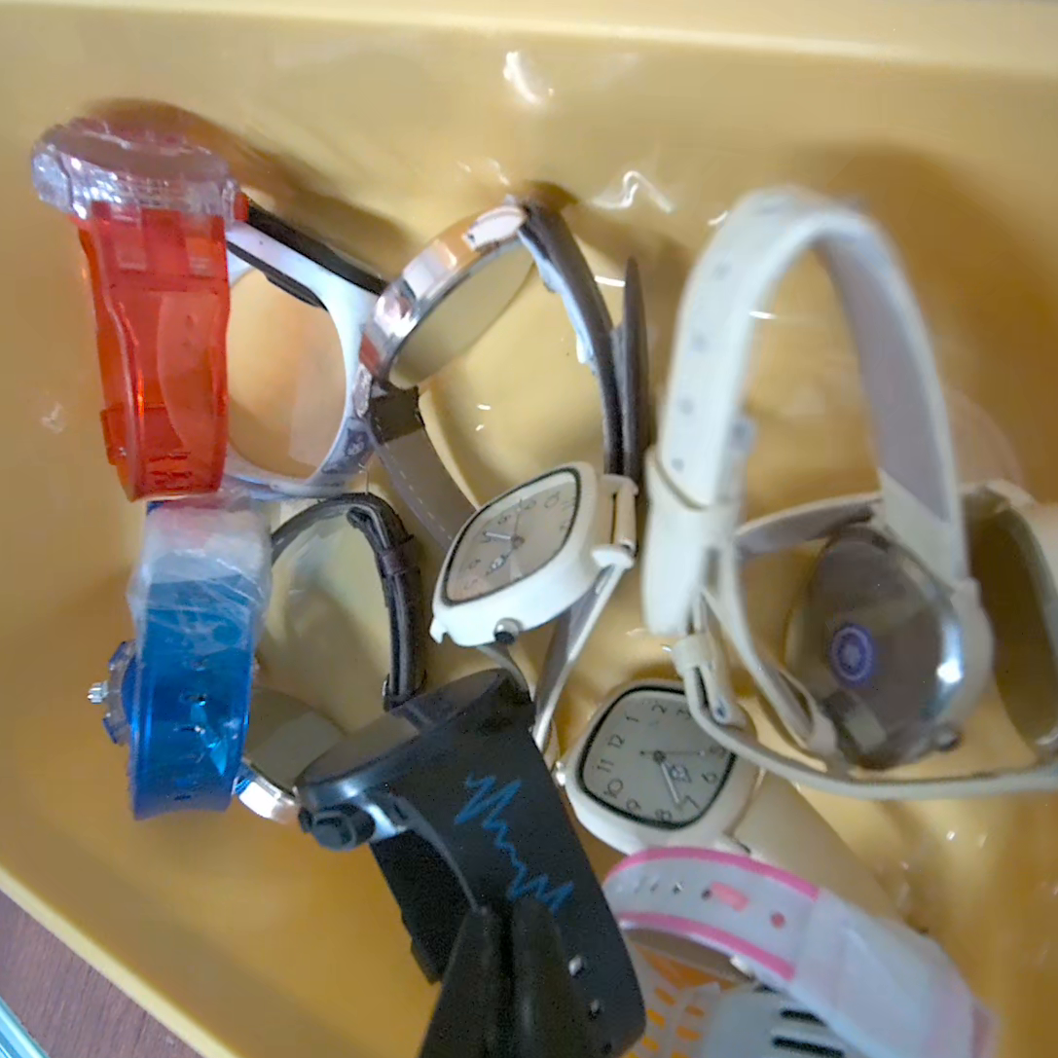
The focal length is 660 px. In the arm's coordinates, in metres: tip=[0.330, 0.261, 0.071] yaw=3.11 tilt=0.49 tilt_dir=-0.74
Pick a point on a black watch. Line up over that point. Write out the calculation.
Black watch: pixel (452, 768)
Spot straight below the gripper: (589, 828)
Gap right in the picture ≈ -0.017 m
Gap up in the picture ≈ 0.019 m
Picture right, in the arm's axes = (cos(yaw), sin(yaw)) = (cos(3.11), sin(3.11)) = (-1.000, 0.032)
Picture up, in the arm's axes = (-sin(yaw), cos(yaw)) = (-0.032, -1.000)
Move = gap right · picture right + gap up · picture up = -0.017 · (-1.000, 0.032) + 0.019 · (-0.032, -1.000) = (0.016, -0.020) m
Goal = tip + move = (0.330, 0.261) + (0.016, -0.020) = (0.346, 0.241) m
Length of the move = √(0.016² + (-0.020)²) = 0.026 m
Lined up to begin with (within 0.02 m)? 0.026 ≥ 0.02, so no
